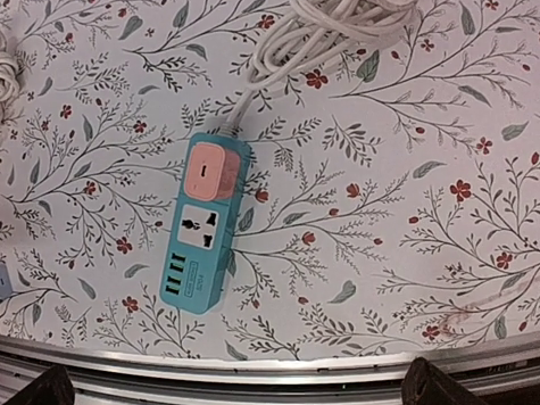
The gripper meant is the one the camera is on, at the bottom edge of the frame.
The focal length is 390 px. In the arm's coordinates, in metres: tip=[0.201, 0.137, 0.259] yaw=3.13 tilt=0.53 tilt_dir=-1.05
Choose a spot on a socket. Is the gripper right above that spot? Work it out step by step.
Socket: pixel (200, 230)
Going straight down, the gripper lands at: (318, 254)
Offset right in the picture ~ -0.097 m
Offset up in the picture ~ 0.024 m
Picture right, in the arm's axes = (cos(yaw), sin(yaw)) = (cos(3.13), sin(3.13)) = (-1.000, 0.012)
Picture up, in the arm's axes = (-sin(yaw), cos(yaw)) = (-0.012, -1.000)
Move = offset right * picture right + offset up * picture up = -0.097 * (-1.000, 0.012) + 0.024 * (-0.012, -1.000) = (0.097, -0.025) m
New position = tip + move = (0.201, 0.137) + (0.097, -0.025) = (0.298, 0.112) m
Length of the move = sqrt(0.097**2 + (-0.025)**2) = 0.100 m
Lined up (within 0.02 m)? 0.100 >= 0.02, so no
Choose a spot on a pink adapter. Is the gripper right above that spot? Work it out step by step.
Pink adapter: pixel (212, 173)
Going straight down, the gripper lands at: (318, 254)
Offset right in the picture ~ -0.071 m
Offset up in the picture ~ 0.069 m
Picture right, in the arm's axes = (cos(yaw), sin(yaw)) = (cos(3.13), sin(3.13)) = (-1.000, 0.012)
Picture up, in the arm's axes = (-sin(yaw), cos(yaw)) = (-0.012, -1.000)
Move = offset right * picture right + offset up * picture up = -0.071 * (-1.000, 0.012) + 0.069 * (-0.012, -1.000) = (0.070, -0.070) m
New position = tip + move = (0.201, 0.137) + (0.070, -0.070) = (0.271, 0.067) m
Length of the move = sqrt(0.070**2 + (-0.070)**2) = 0.099 m
Lined up (within 0.02 m)? 0.099 >= 0.02, so no
